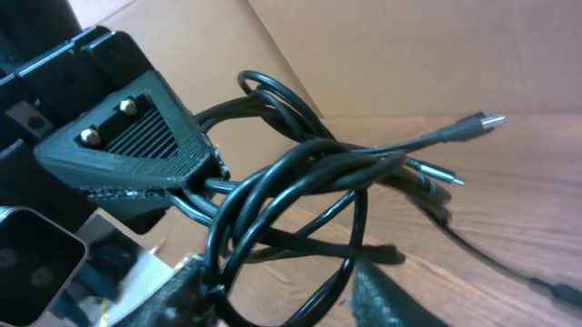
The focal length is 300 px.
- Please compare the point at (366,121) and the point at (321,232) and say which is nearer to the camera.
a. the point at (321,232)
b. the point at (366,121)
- a
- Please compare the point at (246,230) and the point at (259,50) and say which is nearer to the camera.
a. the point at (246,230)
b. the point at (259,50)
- a
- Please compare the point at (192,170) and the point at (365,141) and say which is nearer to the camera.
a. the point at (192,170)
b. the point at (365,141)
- a
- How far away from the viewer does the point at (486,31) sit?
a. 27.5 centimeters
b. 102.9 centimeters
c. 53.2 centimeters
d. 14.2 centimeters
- c
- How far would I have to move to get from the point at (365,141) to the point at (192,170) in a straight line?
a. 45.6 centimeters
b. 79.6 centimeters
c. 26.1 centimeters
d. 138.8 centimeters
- b
